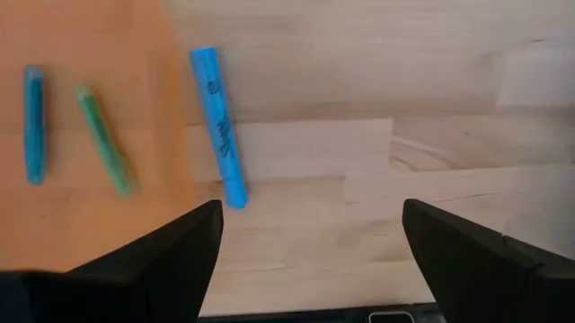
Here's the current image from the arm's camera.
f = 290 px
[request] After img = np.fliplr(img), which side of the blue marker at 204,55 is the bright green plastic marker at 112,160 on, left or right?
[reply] right
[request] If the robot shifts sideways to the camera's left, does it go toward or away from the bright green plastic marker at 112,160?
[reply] toward
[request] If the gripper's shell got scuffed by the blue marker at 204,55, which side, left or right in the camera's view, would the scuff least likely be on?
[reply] right
